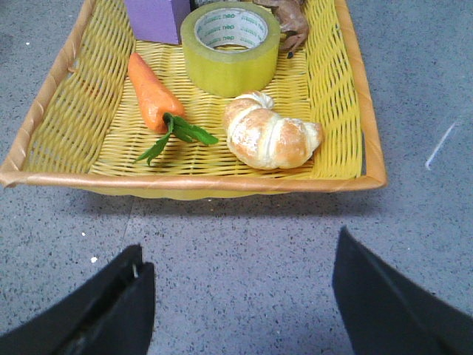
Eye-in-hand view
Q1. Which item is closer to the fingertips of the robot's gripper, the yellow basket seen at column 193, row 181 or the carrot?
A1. the yellow basket

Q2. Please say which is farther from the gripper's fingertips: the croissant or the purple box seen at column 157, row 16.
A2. the purple box

